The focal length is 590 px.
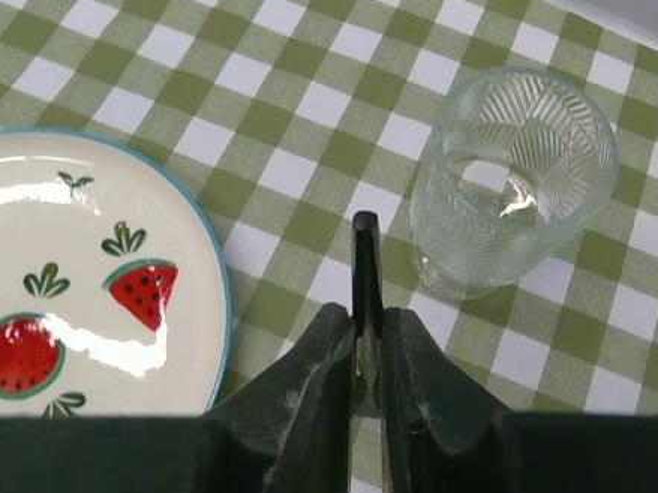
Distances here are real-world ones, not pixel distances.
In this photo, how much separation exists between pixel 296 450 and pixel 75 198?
0.281 m

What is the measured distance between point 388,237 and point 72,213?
16.1 cm

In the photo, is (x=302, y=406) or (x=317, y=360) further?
(x=317, y=360)

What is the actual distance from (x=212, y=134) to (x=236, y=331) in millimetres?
112

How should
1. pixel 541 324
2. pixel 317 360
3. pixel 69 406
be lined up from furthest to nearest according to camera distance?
pixel 541 324 → pixel 69 406 → pixel 317 360

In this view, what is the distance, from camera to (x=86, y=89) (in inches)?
13.43

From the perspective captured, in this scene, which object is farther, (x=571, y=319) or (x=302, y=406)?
(x=571, y=319)

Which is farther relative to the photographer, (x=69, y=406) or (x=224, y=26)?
(x=224, y=26)

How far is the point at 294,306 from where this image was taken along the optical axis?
11.78 inches

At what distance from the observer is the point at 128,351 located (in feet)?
0.932

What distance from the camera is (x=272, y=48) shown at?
13.85 inches

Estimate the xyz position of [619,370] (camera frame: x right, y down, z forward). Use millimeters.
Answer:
(149, 64, 288)

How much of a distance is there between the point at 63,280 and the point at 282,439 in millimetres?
259

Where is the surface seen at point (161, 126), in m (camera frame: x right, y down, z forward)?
(-0.092, -0.066, 0.333)

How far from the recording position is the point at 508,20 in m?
0.361

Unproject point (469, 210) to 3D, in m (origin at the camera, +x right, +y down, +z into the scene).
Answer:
(0.050, -0.013, 0.203)

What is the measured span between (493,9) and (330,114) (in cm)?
13.0

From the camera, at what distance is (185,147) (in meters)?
0.329

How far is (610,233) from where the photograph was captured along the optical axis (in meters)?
0.313

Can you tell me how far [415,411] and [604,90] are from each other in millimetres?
329

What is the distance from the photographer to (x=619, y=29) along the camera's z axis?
36.0cm

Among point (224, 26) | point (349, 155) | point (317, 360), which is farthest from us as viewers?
point (224, 26)

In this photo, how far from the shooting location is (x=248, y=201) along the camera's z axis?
31.8cm
